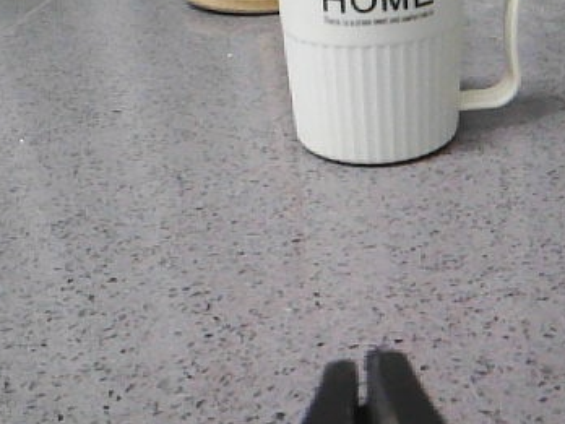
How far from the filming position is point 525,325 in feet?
0.799

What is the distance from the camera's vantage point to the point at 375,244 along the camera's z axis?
0.294 metres

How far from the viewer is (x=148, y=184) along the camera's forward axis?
0.354 meters

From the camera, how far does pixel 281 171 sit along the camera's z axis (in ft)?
1.160

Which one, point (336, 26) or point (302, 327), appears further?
point (336, 26)

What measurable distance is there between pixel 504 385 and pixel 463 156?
0.488 feet

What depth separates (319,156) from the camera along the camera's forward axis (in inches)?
14.34

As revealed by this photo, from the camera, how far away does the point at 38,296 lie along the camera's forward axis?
0.938ft

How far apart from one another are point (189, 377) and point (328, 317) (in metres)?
0.048

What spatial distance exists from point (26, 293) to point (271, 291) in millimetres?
86

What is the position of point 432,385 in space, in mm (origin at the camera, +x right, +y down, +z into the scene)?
(43, 50, 226)

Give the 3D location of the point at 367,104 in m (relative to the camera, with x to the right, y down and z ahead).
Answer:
(0.036, -0.045, 0.333)

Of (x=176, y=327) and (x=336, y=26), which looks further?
(x=336, y=26)

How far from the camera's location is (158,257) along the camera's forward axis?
30.1 centimetres

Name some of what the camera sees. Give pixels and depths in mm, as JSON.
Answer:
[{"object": "cup", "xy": [380, 31], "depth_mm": 315}]

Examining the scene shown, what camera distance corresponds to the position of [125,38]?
54.8 cm

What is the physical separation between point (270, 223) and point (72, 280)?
0.246 feet
